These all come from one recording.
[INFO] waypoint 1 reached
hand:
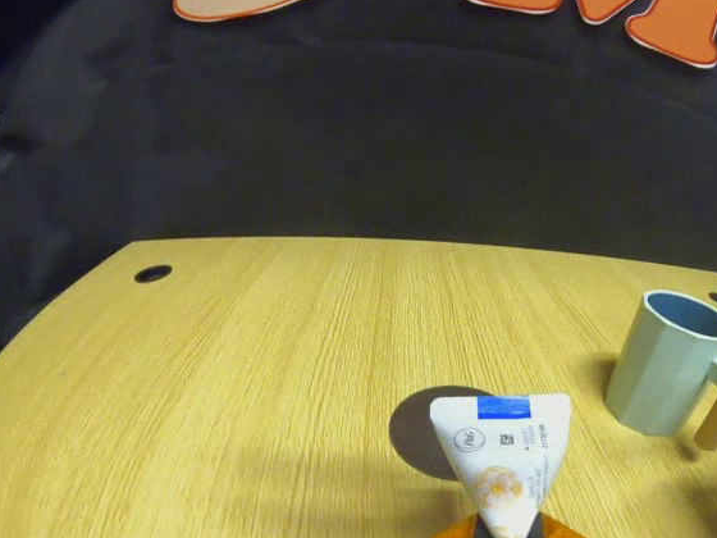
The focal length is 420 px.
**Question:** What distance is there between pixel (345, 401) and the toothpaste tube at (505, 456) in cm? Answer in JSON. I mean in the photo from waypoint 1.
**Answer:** {"result_cm": 19.7}

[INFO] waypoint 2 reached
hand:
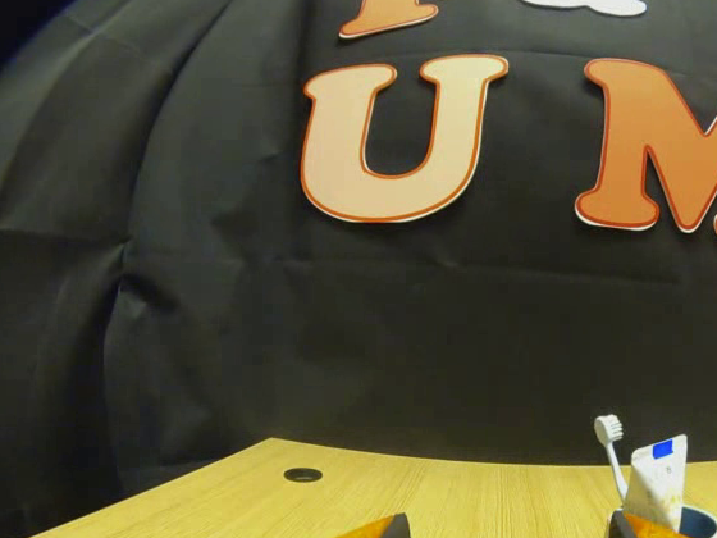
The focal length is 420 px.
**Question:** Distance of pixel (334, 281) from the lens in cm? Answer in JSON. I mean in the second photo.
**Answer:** {"result_cm": 60.4}

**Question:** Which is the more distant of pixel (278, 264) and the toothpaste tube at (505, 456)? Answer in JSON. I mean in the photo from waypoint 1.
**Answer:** {"result": "pixel (278, 264)"}

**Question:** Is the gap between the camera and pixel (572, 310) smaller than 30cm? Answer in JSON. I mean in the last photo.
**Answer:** {"result": false}

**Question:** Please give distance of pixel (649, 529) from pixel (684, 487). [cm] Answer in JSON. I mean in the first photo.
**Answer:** {"result_cm": 5.4}

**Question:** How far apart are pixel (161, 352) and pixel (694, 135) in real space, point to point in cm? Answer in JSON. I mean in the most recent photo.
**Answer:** {"result_cm": 86.3}

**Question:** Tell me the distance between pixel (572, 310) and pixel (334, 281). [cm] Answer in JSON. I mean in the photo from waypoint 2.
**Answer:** {"result_cm": 34.2}

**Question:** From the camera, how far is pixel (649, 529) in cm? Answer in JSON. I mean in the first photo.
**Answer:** {"result_cm": 14.8}

